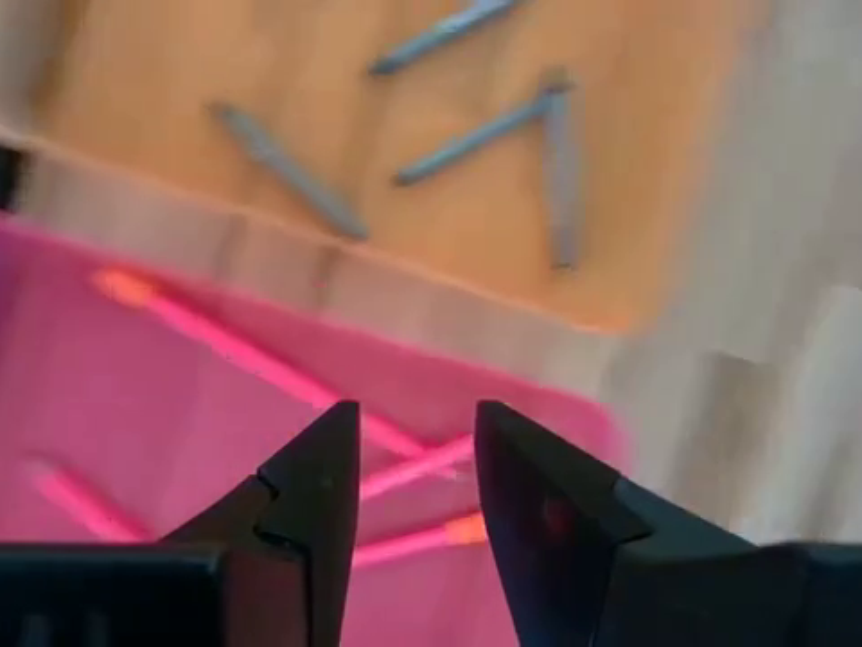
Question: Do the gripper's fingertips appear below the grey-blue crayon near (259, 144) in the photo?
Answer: Yes.

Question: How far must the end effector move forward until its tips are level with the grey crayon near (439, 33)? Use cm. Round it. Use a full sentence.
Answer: The approach-axis offset between the TCP and the grey crayon near (439, 33) is 18 centimeters.

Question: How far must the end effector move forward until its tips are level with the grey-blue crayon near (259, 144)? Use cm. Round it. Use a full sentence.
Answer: The grey-blue crayon near (259, 144) lies ahead of the gripper tips, along the gripper axis, by 16 centimeters.

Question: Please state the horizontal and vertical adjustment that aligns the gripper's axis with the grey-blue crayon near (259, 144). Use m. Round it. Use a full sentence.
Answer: The sideways and vertical offset from the gripper's axis to the grey-blue crayon near (259, 144) is 0.06 meters left and 0.04 meters up.

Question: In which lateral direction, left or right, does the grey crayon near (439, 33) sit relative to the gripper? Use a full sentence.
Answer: Aligning the TCP with the grey crayon near (439, 33) requires a shift to the right.

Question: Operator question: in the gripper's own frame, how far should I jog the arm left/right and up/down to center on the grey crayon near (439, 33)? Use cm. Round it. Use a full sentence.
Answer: To line the gripper up with the grey crayon near (439, 33) in its own frame, it should move 2 centimeters right and 9 centimeters up.

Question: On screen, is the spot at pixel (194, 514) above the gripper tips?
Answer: No.

